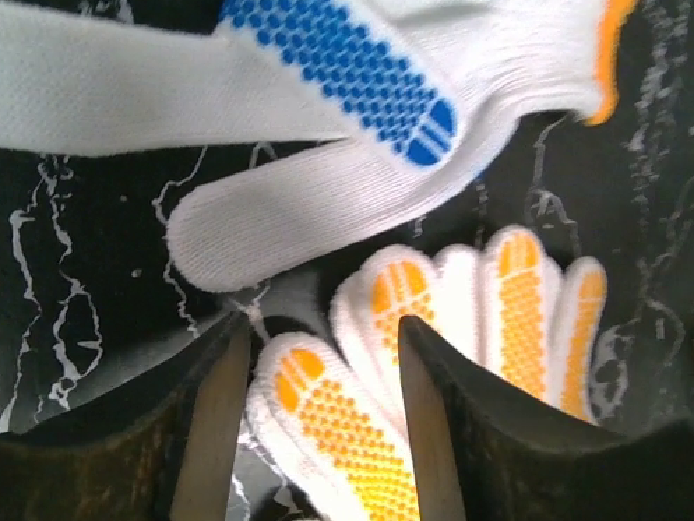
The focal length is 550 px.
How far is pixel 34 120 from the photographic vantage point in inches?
4.31

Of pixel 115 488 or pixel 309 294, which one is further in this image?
pixel 309 294

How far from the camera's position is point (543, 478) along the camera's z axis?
0.05m

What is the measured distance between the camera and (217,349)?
0.11m

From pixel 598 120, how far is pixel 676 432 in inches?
7.09

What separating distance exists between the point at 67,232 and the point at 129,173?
0.069ft

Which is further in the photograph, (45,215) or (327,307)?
(327,307)

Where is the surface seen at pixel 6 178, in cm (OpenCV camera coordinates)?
(-8.0, -1.9, 12.5)

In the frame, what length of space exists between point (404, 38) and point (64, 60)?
0.276 ft

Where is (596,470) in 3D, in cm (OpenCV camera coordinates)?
(2.0, 1.6, 4.4)

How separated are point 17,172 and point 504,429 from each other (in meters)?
0.12

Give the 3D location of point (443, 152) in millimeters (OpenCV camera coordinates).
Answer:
(29, -32, 166)

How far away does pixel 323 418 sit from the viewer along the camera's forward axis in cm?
16.5

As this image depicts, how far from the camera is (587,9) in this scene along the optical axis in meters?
0.18

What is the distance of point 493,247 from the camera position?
18.4 cm

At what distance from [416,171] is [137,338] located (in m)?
0.09

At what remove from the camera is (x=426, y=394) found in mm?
103

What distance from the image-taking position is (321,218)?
0.523ft

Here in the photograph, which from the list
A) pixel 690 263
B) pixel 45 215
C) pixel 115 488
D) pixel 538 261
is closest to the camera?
pixel 115 488

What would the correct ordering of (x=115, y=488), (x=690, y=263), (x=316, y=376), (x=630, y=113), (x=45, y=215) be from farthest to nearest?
(x=690, y=263) > (x=630, y=113) > (x=316, y=376) > (x=45, y=215) > (x=115, y=488)

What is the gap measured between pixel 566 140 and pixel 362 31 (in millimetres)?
101

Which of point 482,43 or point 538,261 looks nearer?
point 482,43

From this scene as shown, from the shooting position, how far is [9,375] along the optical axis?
134 mm
